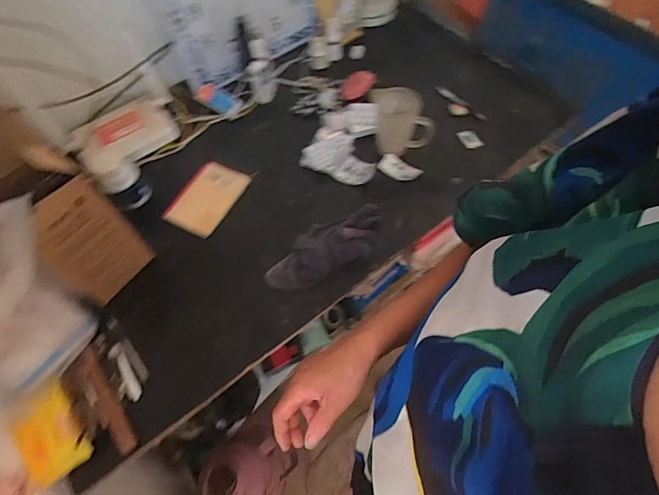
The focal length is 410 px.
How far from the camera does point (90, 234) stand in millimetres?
599

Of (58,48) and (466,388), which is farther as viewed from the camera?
(58,48)

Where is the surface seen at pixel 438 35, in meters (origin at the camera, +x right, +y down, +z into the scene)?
(0.305, -0.589, 1.142)

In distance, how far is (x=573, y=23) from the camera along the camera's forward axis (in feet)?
3.266

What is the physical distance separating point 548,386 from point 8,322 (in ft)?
2.096

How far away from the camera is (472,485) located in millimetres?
233

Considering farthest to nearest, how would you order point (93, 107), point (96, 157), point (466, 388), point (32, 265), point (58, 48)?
1. point (93, 107)
2. point (96, 157)
3. point (58, 48)
4. point (32, 265)
5. point (466, 388)

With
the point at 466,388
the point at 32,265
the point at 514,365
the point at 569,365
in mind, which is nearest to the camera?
the point at 569,365

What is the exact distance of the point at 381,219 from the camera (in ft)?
2.528

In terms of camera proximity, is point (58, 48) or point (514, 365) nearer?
point (514, 365)

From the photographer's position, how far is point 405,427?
32.6 centimetres

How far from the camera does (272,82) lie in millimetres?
927

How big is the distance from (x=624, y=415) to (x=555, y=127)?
2.952 feet

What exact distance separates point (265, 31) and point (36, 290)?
2.423 feet

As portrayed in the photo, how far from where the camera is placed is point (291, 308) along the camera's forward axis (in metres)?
0.721

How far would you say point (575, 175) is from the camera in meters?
0.286

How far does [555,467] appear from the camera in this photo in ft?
0.647

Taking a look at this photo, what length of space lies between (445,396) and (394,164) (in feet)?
2.049

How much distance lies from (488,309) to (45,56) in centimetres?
74.8

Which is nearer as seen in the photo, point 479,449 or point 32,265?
point 479,449

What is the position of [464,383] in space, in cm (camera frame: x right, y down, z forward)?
(8.6, 8.7, 26.2)

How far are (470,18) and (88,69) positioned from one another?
99.1 centimetres

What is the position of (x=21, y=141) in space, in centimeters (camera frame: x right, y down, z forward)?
(-40.5, -13.9, 54.0)
